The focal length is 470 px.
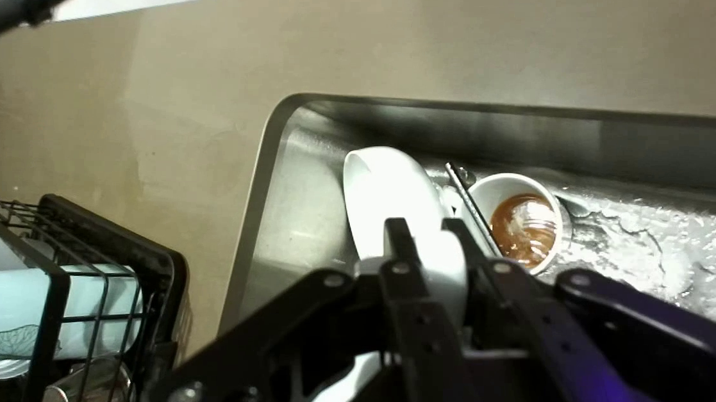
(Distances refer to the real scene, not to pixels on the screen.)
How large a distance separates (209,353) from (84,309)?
0.354 meters

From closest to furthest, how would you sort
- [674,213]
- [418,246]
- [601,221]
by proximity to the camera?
[418,246] → [674,213] → [601,221]

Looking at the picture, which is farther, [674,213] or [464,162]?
[464,162]

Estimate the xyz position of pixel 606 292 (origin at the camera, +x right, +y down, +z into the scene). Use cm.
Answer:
(6.1, 2.2, 11.7)

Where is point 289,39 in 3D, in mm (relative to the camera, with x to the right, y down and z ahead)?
(-59, -139, 403)

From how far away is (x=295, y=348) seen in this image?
0.328 feet

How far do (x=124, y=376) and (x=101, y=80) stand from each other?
0.395 metres

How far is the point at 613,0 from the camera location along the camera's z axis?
0.255 m

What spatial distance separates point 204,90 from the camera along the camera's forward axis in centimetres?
46.8

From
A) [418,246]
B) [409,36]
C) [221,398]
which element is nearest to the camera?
[221,398]

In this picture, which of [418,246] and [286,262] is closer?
[418,246]

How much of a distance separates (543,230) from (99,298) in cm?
38.9

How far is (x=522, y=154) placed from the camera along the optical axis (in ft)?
1.336

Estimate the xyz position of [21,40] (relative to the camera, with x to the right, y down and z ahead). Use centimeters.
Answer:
(-62.4, -29.9, 85.7)

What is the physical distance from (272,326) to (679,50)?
0.241 meters

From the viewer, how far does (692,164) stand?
0.999 feet

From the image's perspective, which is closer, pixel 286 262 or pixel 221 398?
pixel 221 398

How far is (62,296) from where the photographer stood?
0.349 meters

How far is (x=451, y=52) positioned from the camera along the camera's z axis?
1.011 ft

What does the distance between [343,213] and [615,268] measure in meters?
0.261

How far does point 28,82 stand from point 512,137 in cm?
83.2

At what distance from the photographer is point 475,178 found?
0.478 m

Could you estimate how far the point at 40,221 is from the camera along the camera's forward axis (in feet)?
1.995
